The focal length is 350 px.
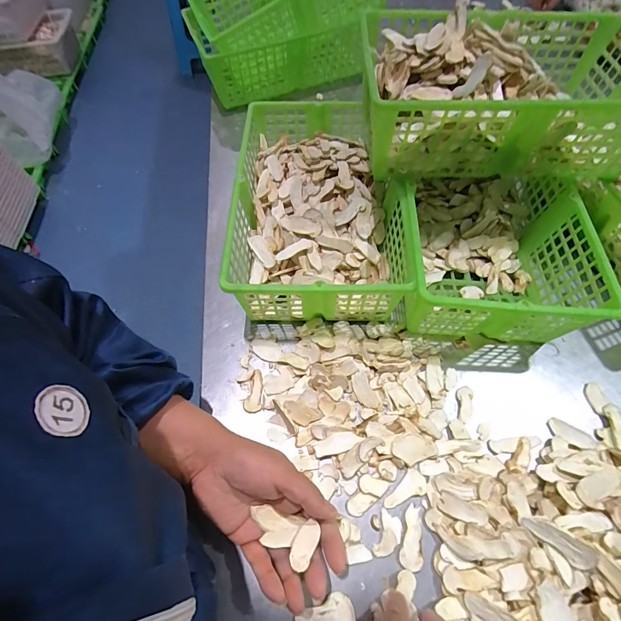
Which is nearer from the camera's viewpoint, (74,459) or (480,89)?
(74,459)

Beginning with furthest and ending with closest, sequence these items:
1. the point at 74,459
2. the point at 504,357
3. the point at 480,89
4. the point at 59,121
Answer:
the point at 59,121
the point at 504,357
the point at 480,89
the point at 74,459

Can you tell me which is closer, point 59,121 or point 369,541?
point 369,541

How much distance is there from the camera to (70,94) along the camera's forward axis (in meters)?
2.071

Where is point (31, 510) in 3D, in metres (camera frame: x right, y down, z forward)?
(-0.128, 0.092, 0.161)

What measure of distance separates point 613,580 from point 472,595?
0.115 m

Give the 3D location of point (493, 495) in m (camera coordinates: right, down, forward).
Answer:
(0.182, 0.184, 0.348)

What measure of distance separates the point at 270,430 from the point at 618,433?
1.248 feet

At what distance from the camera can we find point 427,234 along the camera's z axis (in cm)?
51.2

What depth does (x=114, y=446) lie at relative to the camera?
0.692ft

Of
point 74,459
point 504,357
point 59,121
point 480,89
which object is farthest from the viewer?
point 59,121

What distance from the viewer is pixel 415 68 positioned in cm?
39.9

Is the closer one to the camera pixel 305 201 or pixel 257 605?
pixel 257 605

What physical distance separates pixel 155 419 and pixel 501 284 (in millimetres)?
454

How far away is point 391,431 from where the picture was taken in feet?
1.253

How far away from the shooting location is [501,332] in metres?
0.425

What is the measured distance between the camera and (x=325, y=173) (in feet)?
1.651

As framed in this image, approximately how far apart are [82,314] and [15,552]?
0.791 feet

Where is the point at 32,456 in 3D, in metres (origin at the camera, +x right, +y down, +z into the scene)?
(-0.136, 0.072, 0.171)

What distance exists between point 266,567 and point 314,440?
0.407 feet

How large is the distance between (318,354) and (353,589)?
23.4 cm

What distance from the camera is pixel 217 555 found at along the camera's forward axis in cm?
34.4

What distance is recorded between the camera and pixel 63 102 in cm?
207.7
